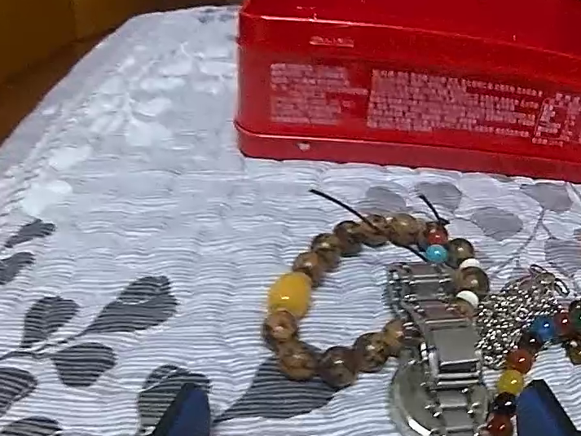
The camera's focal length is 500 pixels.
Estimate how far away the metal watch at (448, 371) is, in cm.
14.1
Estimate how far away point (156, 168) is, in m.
0.215
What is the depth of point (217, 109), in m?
0.262
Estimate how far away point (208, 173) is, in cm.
21.5
